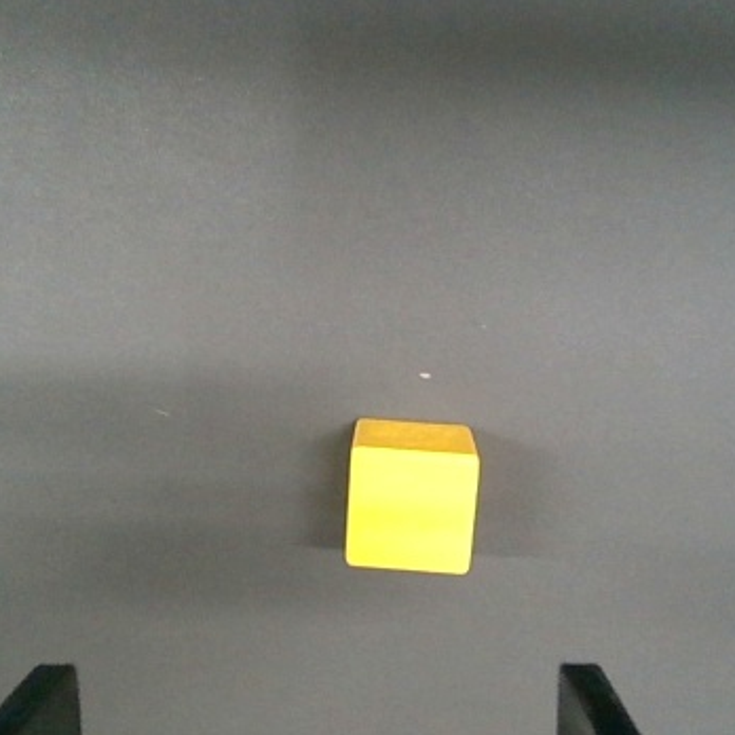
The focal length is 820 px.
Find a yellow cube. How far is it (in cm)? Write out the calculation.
Position in the image: (415, 469)
Opposite edges: (408, 568), (418, 423)
Size in the image = sqrt((418 - 408)^2 + (568 - 423)^2) = 145 px
Real size ≈ 6.2 cm
Depth = focal length * real size / size in the image = 820 * 6.2 / 145 = 35.1 cm
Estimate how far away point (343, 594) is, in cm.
38.5
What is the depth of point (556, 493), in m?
0.371
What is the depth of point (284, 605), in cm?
38.7
